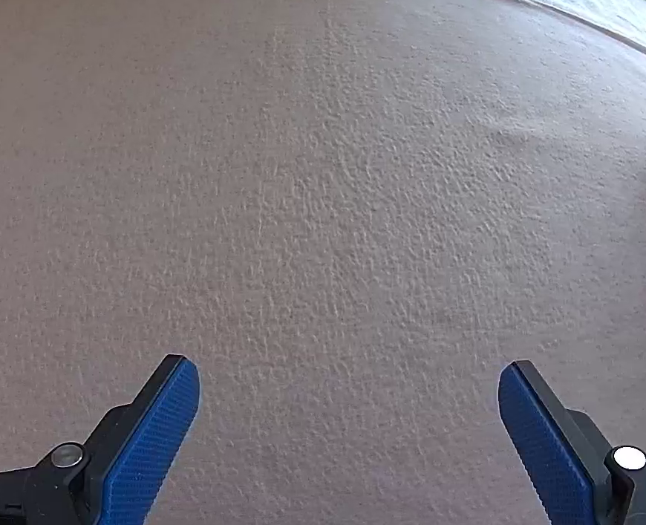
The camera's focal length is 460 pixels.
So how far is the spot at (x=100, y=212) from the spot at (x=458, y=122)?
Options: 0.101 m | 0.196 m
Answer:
0.196 m
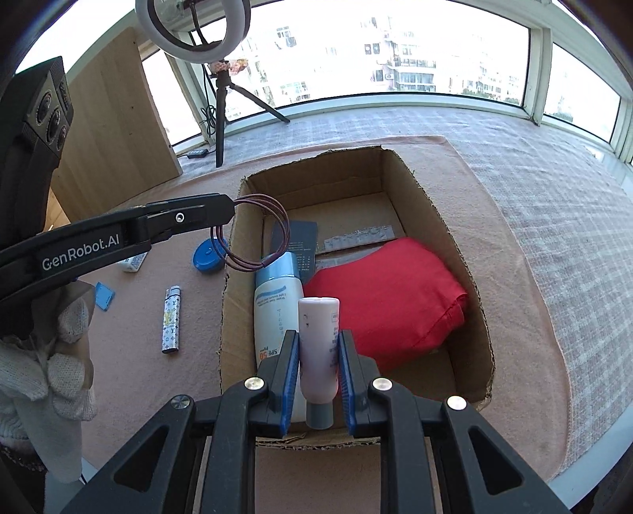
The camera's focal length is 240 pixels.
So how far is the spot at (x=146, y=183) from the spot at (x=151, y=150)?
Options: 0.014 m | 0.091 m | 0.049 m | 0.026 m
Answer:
0.091 m
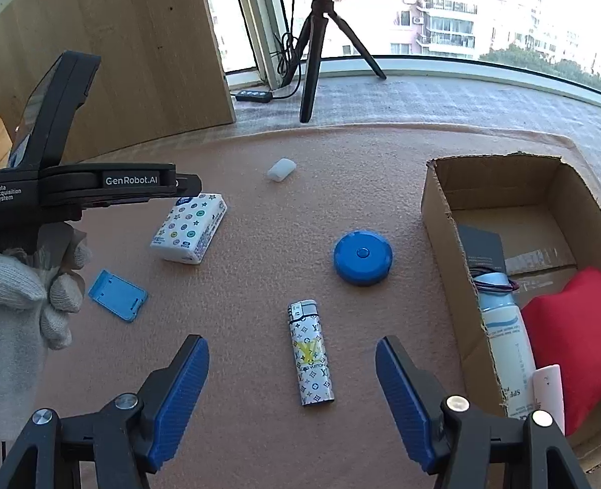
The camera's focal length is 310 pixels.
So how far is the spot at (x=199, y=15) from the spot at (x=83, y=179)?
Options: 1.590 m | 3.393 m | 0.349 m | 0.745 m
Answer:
0.349 m
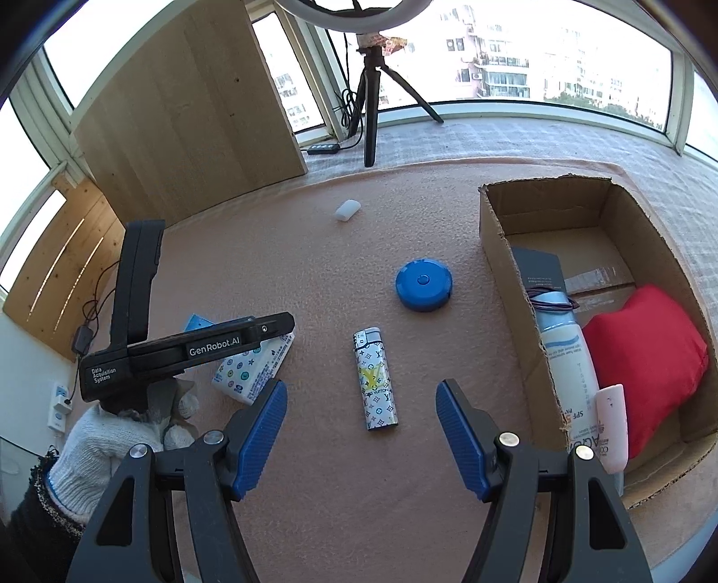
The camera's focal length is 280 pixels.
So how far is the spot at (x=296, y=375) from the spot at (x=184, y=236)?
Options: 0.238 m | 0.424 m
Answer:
0.424 m
